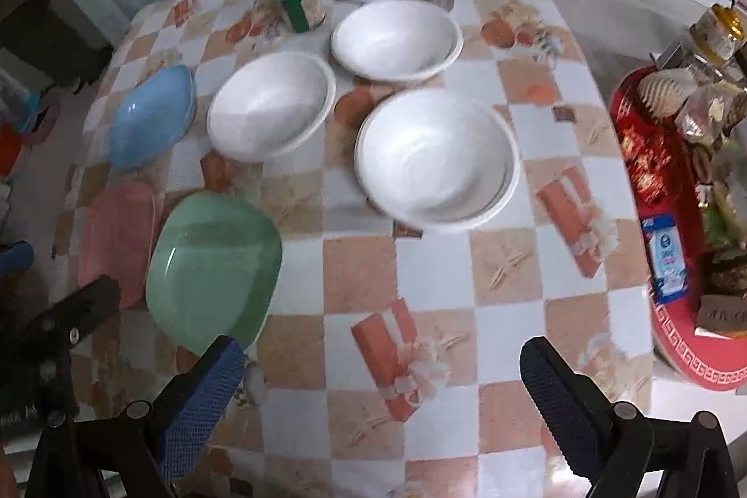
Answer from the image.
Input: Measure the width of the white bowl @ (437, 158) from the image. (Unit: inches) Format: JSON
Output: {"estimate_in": 5.1}
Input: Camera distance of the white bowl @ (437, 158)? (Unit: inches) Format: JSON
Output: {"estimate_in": 11.8}
